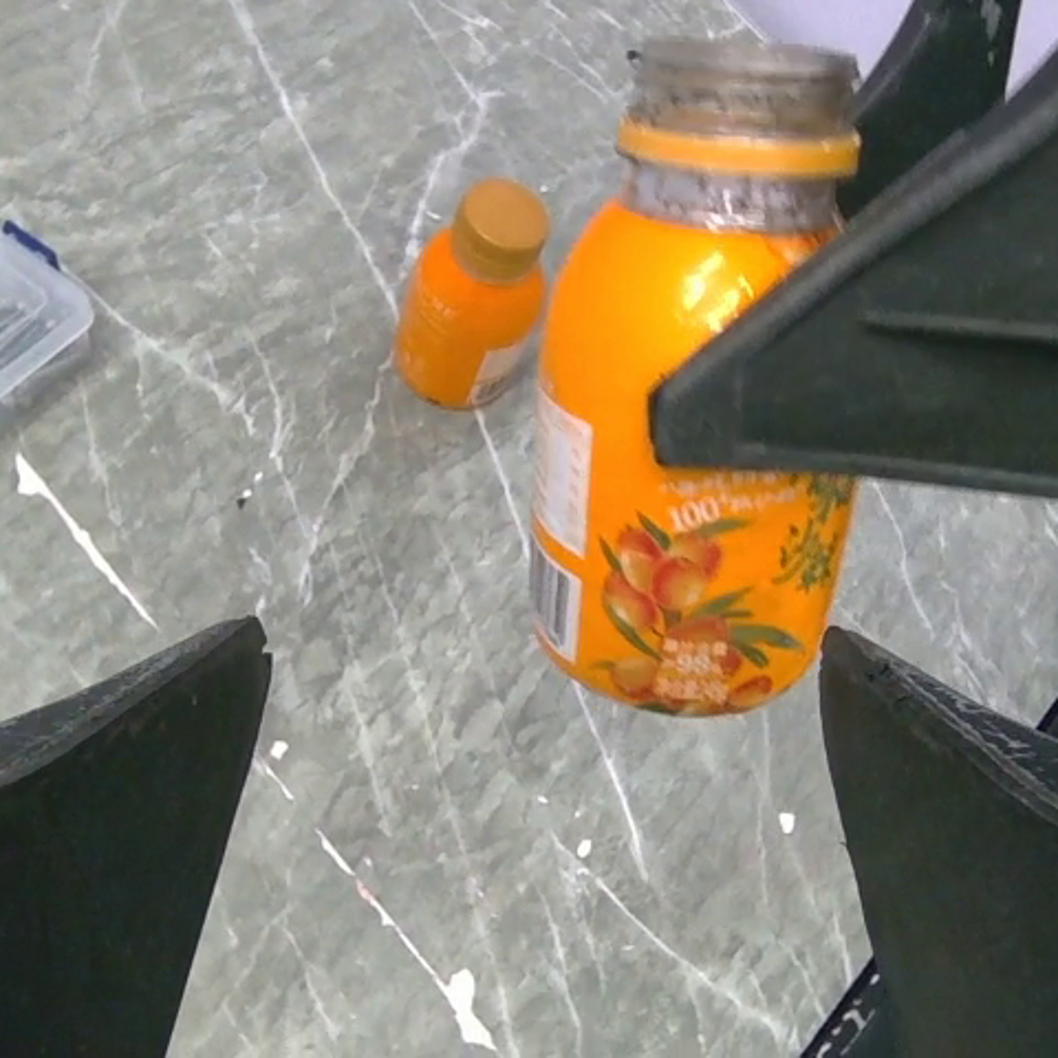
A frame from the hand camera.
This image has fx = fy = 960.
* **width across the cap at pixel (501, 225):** 4.1 cm
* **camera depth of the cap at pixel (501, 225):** 40.9 cm
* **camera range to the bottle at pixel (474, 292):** 42.8 cm
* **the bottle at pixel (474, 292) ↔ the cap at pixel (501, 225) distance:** 3.3 cm
